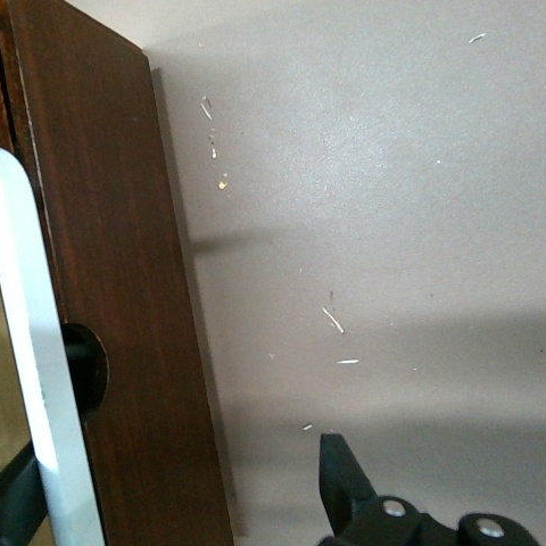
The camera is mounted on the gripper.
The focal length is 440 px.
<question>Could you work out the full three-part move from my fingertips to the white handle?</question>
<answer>5.0 centimeters to the left, 9.0 centimeters up and 3.3 centimeters back.</answer>
